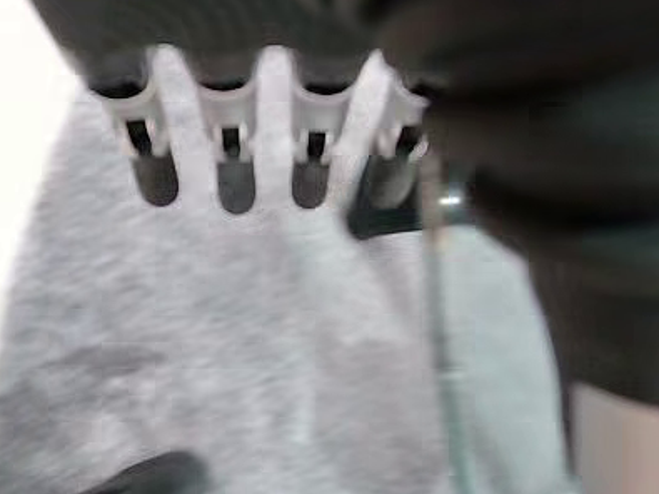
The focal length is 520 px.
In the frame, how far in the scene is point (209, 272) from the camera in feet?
2.18

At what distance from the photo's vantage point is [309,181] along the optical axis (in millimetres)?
187

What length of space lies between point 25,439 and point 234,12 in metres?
0.63

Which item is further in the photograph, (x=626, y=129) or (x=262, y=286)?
(x=262, y=286)

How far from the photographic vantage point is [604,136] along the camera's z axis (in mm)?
51

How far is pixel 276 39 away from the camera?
0.263 ft

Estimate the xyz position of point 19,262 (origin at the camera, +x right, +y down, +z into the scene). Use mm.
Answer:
(-375, 18, 602)

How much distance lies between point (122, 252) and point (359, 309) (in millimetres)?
323

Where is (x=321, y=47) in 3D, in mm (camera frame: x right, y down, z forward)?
(-2, -28, 79)

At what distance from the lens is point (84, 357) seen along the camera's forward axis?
1.932ft

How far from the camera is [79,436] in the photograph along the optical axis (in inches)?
22.06

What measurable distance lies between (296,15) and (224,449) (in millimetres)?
612

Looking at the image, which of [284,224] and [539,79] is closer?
[539,79]

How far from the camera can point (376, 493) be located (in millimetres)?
652

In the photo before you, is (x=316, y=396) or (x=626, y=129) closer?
(x=626, y=129)

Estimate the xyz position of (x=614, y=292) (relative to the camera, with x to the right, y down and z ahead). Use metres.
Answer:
(0.028, 0.005, 0.055)

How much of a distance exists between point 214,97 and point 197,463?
0.55 metres

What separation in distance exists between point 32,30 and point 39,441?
53.4 cm

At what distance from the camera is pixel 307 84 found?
11.9 cm

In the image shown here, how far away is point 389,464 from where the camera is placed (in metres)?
0.67

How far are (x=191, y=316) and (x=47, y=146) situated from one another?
285 mm
